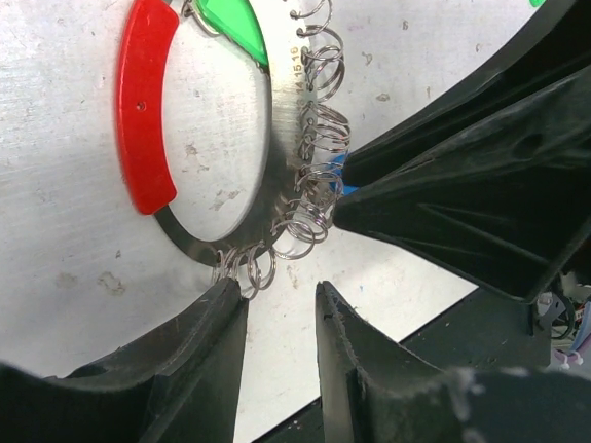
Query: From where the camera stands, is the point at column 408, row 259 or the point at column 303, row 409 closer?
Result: Looks like the point at column 303, row 409.
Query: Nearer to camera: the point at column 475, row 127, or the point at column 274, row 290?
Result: The point at column 475, row 127 is the nearer one.
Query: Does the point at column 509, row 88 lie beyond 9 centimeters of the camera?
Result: Yes.
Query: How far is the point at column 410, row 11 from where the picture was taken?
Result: Somewhere near 26.0 centimeters.
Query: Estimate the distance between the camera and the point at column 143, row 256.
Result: The depth is 18.0 centimeters.
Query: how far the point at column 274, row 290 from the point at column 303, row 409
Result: approx 7.7 centimeters
